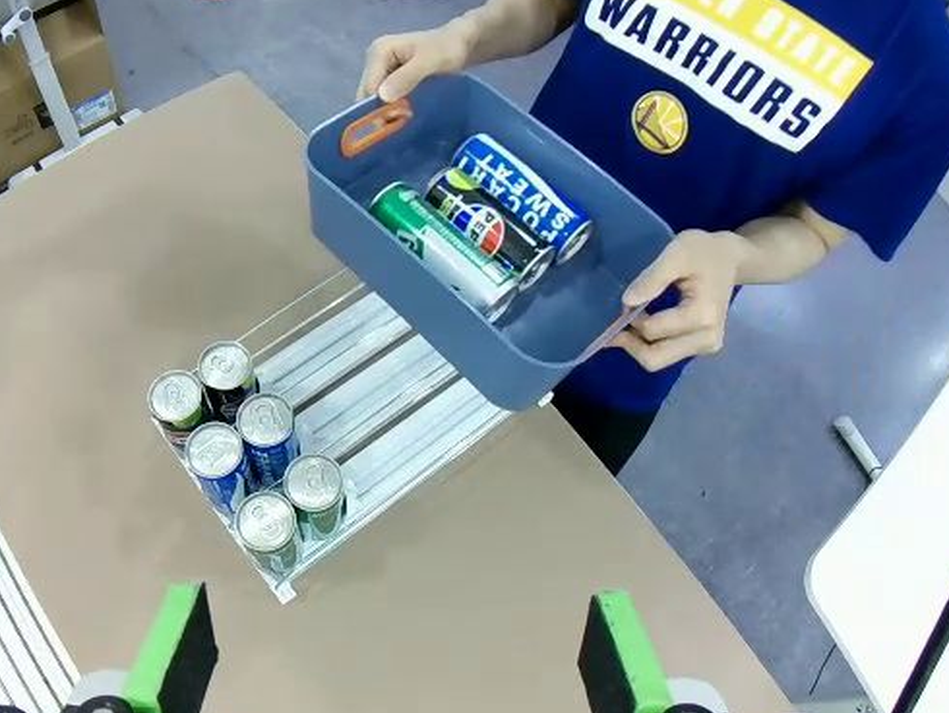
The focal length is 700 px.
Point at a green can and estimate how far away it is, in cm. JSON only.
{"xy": [489, 285], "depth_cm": 51.0}
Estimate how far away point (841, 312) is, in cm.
199.2
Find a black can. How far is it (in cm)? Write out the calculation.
Location: (485, 219)
Opposite edges: (437, 178), (543, 272)
Apparent size = √((543 − 437)² + (272 − 178)²) = 142 px
Actual size ≈ 11.6 cm
Depth = focal length × actual size ÷ apparent size = 700 × 11.6 ÷ 142 = 57.2 cm
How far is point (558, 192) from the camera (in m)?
0.552
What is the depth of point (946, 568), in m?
0.746
